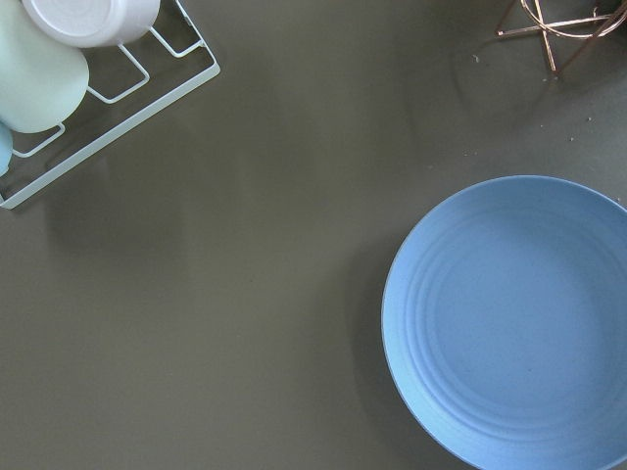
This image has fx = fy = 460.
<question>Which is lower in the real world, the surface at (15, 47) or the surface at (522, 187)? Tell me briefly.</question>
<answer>The surface at (522, 187) is lower.</answer>
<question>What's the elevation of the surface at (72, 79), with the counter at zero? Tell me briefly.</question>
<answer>It's 0.099m up.</answer>
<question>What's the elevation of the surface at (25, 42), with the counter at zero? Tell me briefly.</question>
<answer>Its height is 0.134m.</answer>
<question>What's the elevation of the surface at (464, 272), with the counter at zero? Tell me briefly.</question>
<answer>It's 0.000m up.</answer>
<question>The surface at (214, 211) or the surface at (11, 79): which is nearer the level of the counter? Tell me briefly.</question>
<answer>The surface at (214, 211) is lower.</answer>
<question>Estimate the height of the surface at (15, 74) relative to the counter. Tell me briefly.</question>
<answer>It's 0.126m up.</answer>
